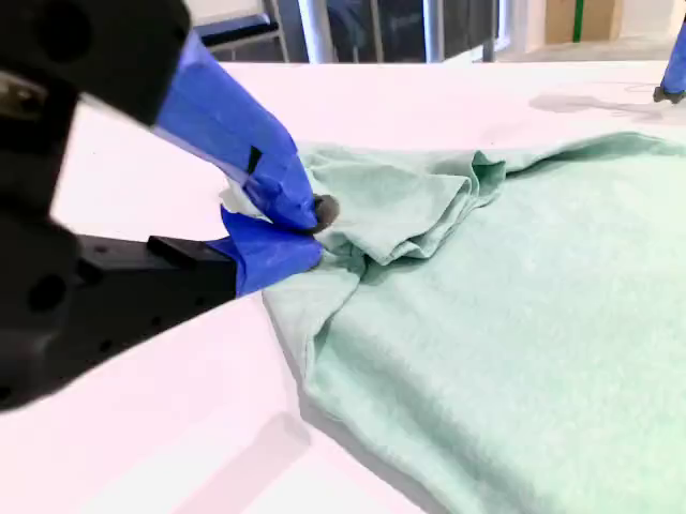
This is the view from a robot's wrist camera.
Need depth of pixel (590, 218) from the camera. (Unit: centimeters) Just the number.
18.5
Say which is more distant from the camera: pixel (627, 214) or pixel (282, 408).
pixel (627, 214)
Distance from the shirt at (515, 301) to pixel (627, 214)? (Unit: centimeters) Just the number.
8.4
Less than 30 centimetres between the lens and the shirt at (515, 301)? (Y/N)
Y
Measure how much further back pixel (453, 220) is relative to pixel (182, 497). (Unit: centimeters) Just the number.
7.8
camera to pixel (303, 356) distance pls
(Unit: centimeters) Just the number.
13.2
